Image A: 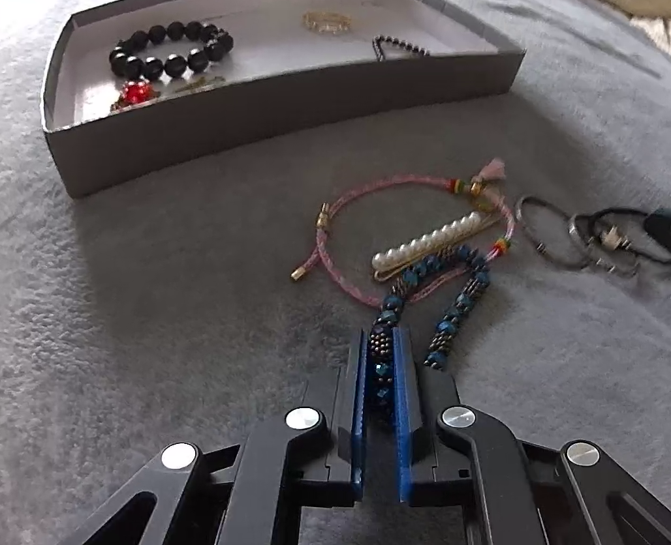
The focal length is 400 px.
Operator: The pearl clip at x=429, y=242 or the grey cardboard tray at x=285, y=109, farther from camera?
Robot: the grey cardboard tray
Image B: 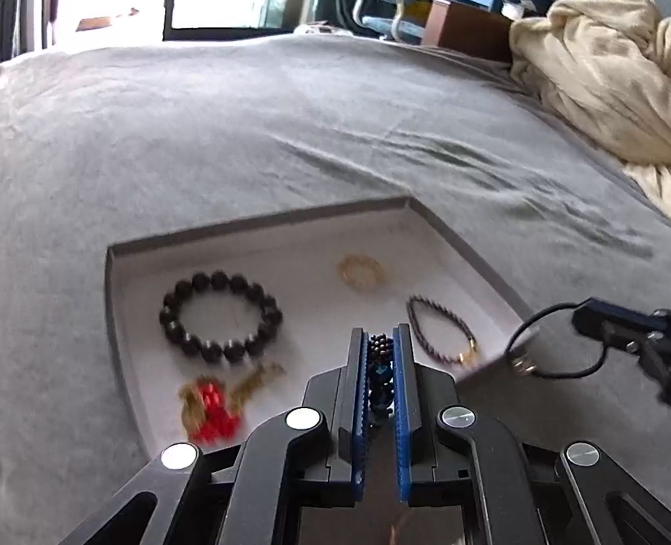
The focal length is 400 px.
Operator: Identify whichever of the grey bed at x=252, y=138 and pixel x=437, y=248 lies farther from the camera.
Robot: the grey bed at x=252, y=138
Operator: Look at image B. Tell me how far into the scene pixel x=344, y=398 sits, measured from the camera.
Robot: 9.2cm
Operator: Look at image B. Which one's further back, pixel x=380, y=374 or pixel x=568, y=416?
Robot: pixel x=568, y=416
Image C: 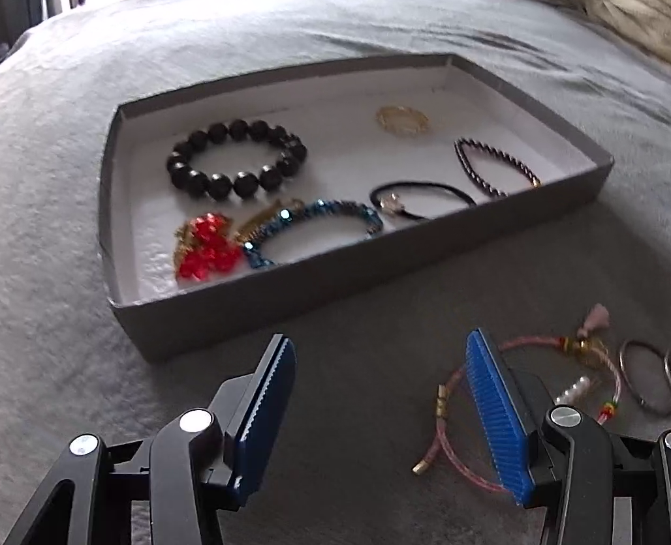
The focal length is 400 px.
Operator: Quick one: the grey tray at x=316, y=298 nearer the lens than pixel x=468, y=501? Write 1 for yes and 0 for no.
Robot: 0
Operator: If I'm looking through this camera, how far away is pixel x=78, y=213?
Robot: 21.3cm
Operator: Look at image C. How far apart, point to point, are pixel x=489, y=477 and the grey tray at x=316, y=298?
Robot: 9.7cm
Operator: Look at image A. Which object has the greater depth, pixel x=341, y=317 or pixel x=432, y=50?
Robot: pixel x=432, y=50
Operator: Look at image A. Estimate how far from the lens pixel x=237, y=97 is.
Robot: 15.8cm
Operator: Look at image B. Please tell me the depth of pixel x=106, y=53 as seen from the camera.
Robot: 66.2cm
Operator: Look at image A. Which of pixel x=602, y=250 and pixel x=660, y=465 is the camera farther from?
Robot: pixel x=602, y=250
